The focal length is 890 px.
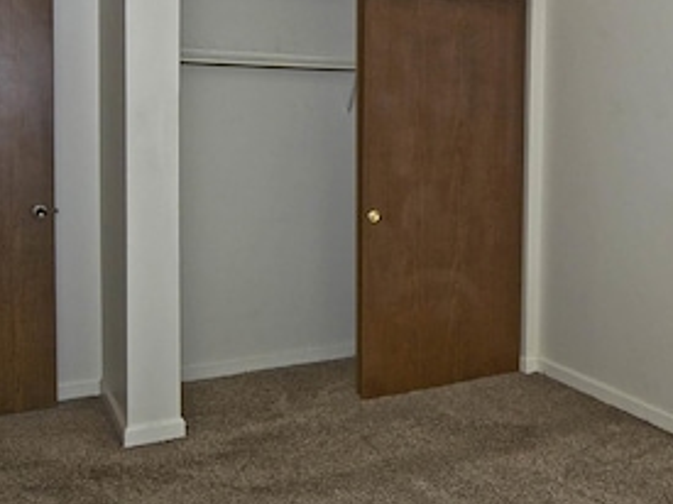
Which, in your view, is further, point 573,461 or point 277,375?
point 277,375

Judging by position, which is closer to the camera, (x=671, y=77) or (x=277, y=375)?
(x=671, y=77)

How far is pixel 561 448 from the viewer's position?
3801 millimetres

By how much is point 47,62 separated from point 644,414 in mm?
3256

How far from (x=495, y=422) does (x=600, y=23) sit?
78.5 inches

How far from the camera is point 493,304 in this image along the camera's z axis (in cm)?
481

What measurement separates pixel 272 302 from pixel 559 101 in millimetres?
1927

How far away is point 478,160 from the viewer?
4.63 m

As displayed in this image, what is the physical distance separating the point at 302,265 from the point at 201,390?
864mm

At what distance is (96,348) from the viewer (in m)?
4.80

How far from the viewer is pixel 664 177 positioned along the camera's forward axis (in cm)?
384

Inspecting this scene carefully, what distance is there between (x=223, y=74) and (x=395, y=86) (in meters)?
0.98

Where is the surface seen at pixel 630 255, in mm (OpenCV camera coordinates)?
(1400, 25, 4114)

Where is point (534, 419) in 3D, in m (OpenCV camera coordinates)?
(0.94, 0.78, 4.18)

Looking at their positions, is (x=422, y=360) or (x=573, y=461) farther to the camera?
(x=422, y=360)

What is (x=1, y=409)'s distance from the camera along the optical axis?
459 cm

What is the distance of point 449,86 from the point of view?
177 inches

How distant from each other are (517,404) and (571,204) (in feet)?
3.48

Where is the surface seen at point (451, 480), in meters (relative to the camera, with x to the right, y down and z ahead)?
(0.46, 0.88, 3.54)

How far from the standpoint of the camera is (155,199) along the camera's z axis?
13.2 ft

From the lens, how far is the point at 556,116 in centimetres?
460
